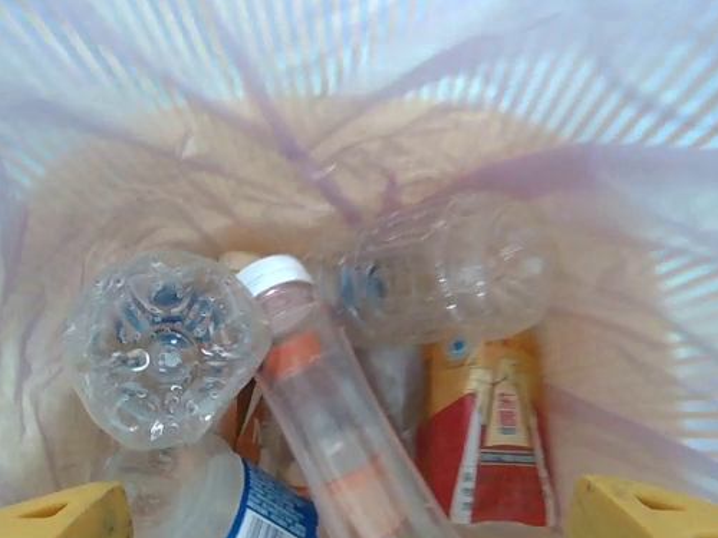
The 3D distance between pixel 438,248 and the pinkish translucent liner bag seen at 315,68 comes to 81 millimeters.
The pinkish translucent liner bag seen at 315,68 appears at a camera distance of 193 millimeters.
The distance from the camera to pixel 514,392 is 257 millimeters.
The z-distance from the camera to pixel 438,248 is 224 millimeters.
